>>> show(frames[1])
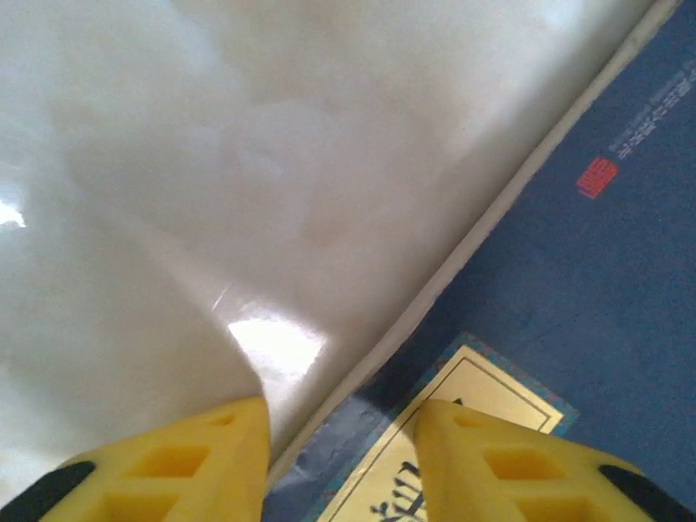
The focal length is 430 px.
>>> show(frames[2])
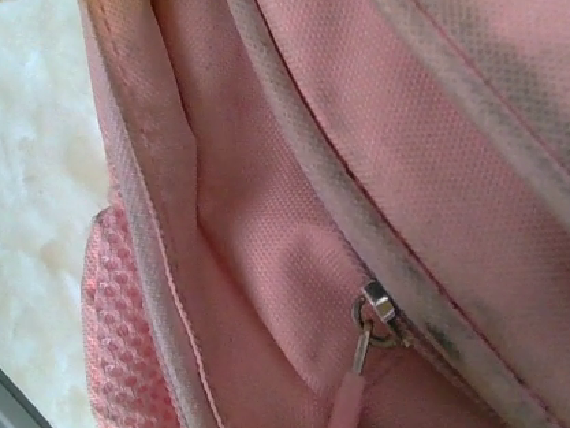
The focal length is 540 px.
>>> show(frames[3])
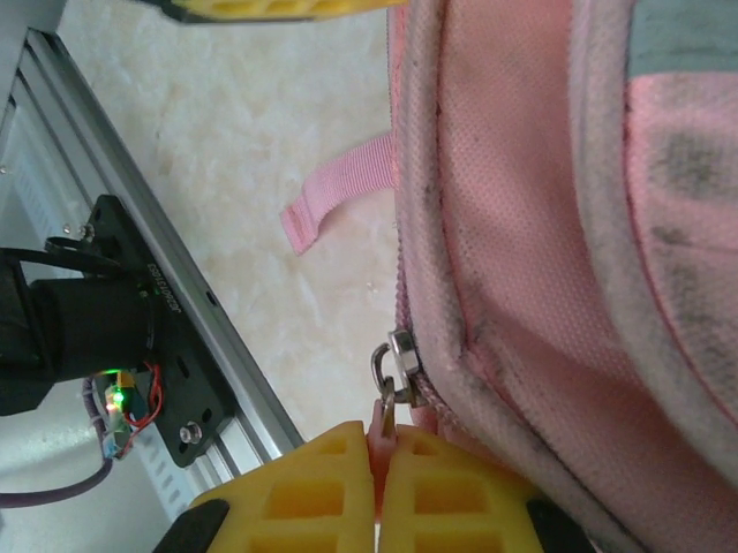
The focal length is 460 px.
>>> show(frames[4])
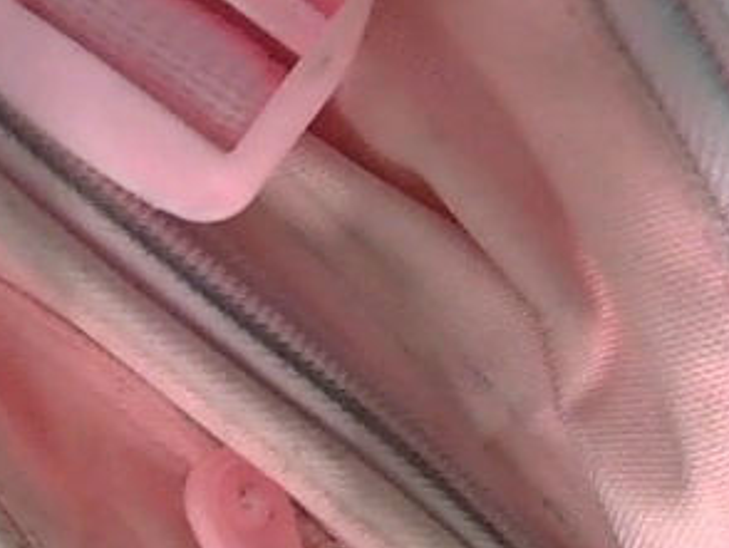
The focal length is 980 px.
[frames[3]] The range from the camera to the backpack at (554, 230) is 66 millimeters.
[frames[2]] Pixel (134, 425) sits 119 millimeters from the camera.
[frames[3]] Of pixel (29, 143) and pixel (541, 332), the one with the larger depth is pixel (29, 143).
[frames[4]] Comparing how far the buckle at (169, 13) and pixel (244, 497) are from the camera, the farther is pixel (244, 497).
